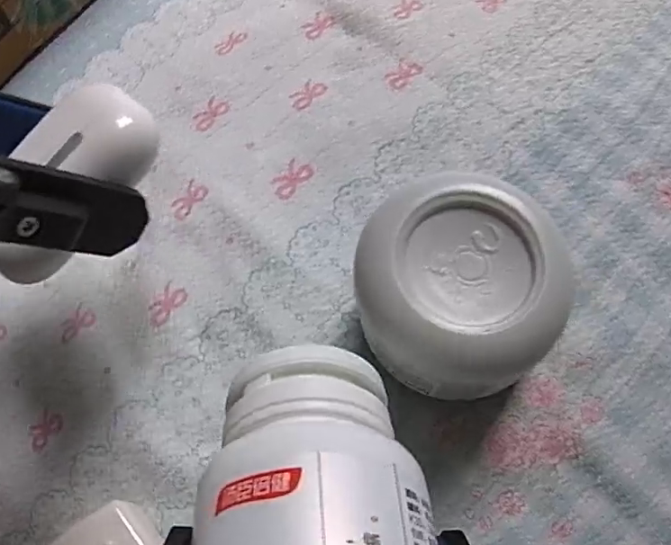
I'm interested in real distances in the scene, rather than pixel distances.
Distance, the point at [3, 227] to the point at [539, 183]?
Approximately 150 millimeters.
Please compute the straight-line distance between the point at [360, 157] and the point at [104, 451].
Approximately 119 millimeters.
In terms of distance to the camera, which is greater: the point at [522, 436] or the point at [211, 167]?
The point at [211, 167].
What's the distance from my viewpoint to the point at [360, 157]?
Approximately 176 millimeters.
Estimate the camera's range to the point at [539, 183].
Approximately 168 millimeters.
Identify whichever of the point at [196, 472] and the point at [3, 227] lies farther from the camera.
The point at [196, 472].
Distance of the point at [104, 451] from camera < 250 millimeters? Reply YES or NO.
YES.
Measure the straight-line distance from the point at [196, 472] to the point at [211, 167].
Approximately 99 millimeters.
